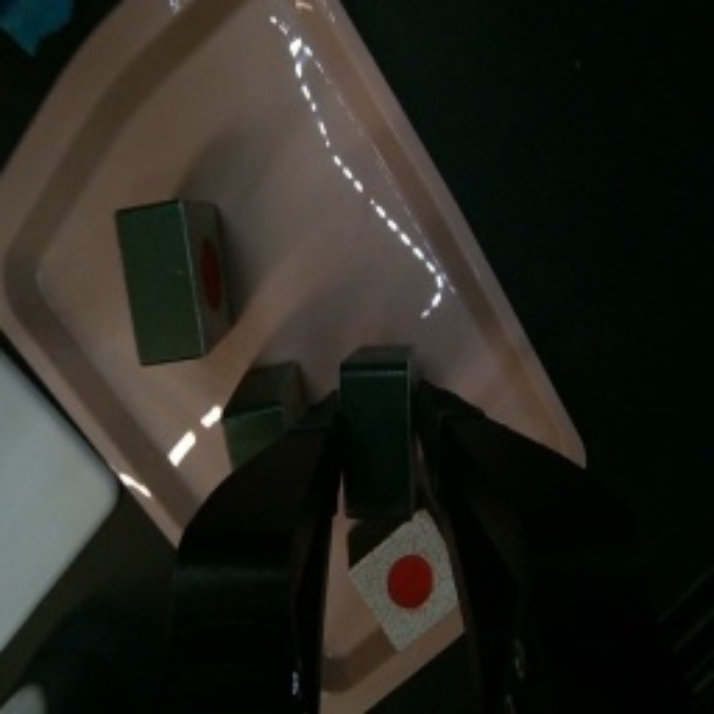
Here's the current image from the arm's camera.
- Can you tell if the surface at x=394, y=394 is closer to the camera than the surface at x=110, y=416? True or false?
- true
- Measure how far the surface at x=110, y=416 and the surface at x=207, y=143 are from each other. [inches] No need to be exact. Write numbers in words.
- three inches
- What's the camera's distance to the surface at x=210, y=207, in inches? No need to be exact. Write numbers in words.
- six inches
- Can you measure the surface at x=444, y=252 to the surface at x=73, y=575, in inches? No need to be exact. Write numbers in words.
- seven inches
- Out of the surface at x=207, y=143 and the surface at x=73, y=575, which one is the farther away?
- the surface at x=73, y=575
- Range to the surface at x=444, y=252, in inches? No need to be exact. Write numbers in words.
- seven inches
